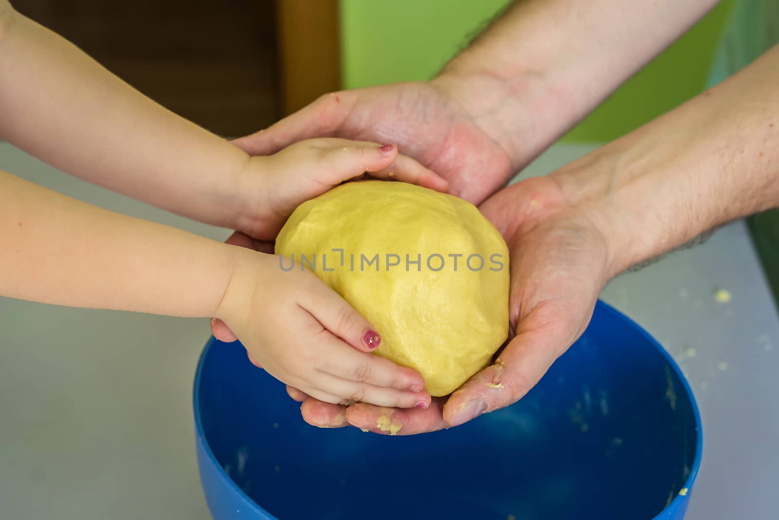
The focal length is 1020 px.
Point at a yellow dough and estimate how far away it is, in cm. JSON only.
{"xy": [403, 288], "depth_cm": 52.7}
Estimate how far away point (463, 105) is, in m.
0.68
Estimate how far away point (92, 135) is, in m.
0.56
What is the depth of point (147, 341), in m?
0.64
